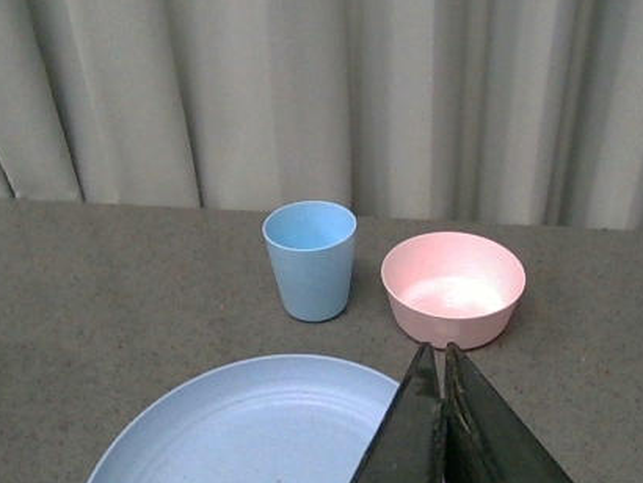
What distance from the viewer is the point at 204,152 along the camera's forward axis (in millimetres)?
705

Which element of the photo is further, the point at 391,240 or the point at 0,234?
the point at 0,234

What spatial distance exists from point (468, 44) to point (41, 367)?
18.90 inches

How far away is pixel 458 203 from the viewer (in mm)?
695

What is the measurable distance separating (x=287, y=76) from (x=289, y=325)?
0.24 metres

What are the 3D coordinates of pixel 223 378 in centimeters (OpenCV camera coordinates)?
(-6.9, 9.7, 45.4)

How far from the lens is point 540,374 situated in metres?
0.47

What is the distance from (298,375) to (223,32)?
13.73 inches

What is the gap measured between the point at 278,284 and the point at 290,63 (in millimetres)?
220

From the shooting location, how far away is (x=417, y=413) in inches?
3.20

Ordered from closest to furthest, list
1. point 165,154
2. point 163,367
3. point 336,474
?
point 336,474 < point 163,367 < point 165,154

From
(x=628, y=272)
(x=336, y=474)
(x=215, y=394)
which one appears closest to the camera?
(x=336, y=474)

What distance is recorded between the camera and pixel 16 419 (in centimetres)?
47.8

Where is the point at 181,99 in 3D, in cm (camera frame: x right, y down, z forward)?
(-14.9, -15.2, 67.5)

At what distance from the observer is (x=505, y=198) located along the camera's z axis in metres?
0.67

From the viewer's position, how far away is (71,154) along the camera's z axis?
2.435 feet

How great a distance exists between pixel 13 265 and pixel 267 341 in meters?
0.29

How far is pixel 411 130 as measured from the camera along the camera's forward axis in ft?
2.10

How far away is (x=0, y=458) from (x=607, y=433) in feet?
1.37

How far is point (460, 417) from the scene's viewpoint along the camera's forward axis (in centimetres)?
8.1

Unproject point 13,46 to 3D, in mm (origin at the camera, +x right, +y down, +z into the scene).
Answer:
(-310, -198, 646)

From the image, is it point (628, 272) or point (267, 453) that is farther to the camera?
point (628, 272)
